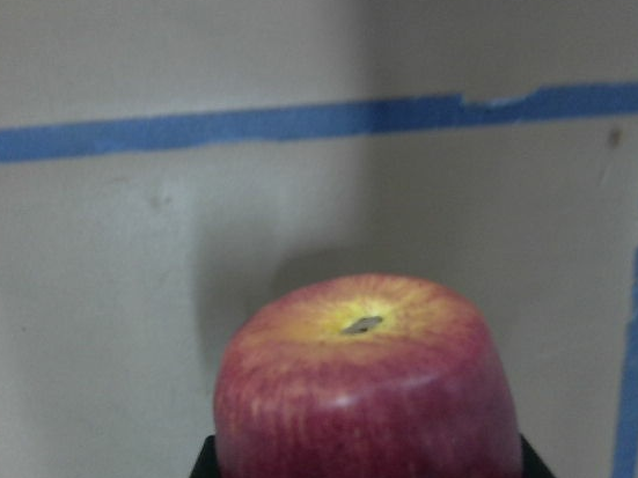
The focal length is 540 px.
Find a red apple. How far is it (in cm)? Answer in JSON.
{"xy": [365, 413], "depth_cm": 11.1}
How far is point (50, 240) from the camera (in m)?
0.157
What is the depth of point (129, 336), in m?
0.167
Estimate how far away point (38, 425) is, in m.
0.176
